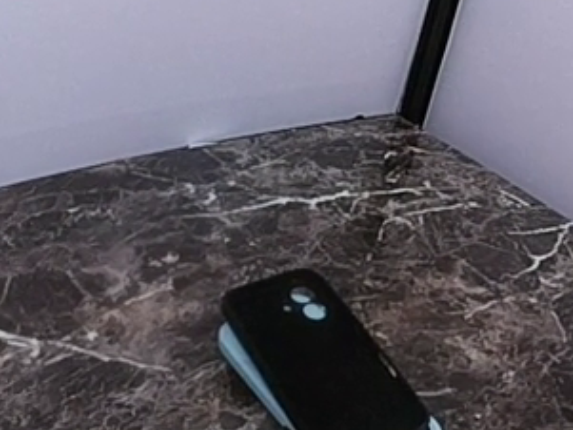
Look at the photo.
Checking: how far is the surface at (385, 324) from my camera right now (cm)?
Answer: 48.9
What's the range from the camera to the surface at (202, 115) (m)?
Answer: 0.729
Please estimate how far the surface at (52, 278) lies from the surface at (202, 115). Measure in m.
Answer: 0.313
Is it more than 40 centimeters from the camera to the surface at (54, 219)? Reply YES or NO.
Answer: YES
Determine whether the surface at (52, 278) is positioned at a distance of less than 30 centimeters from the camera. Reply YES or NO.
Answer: NO
